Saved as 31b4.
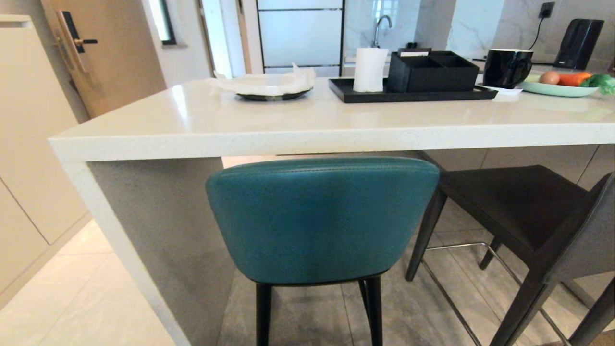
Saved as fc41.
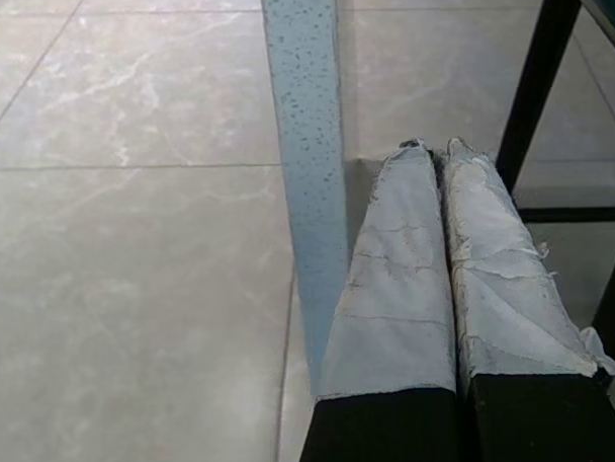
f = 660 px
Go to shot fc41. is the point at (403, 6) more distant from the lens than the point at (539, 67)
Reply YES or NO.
YES
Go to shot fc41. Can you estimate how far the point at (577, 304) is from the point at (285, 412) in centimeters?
46.8 cm
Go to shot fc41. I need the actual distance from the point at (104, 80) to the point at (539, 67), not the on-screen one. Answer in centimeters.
107.3 cm
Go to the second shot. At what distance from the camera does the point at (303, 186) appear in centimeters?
45.6 cm
